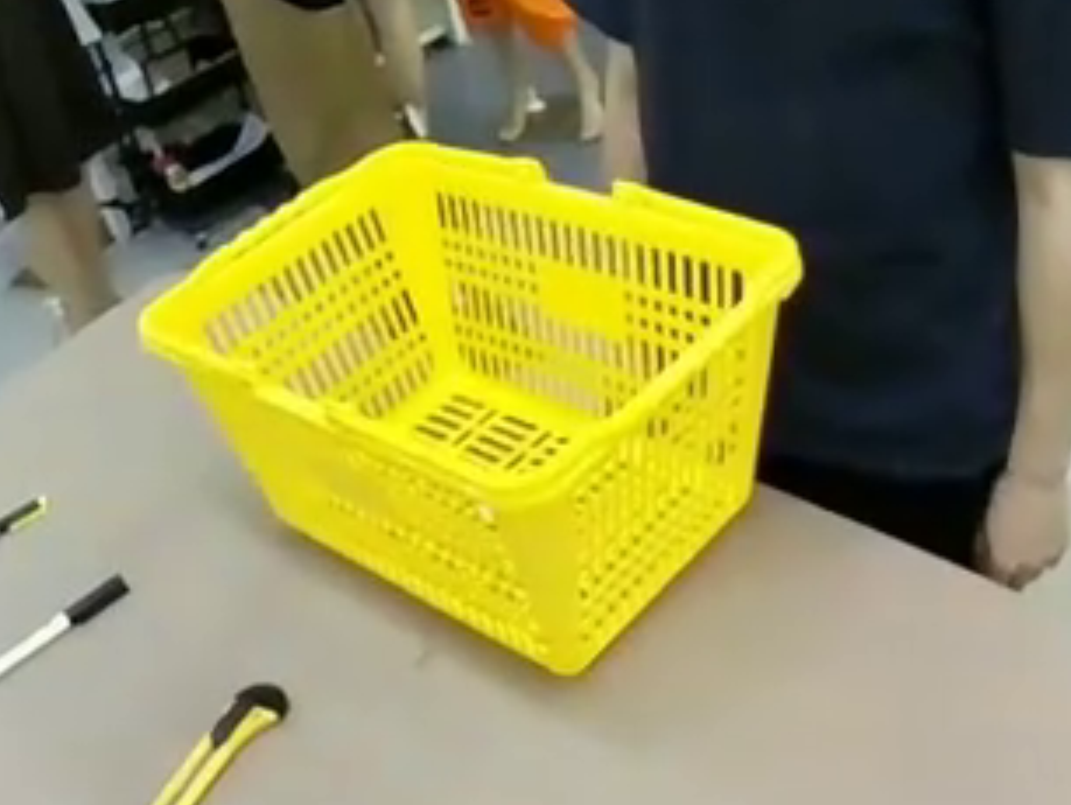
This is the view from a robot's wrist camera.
Judging by the image, how wide do you think the basket at pixel 488,379 is in centimetres?
37.0 cm
Compute the depth of the basket at pixel 488,379 in camera coordinates. Answer in centimetres.
The camera is 95.0 cm from the basket at pixel 488,379.
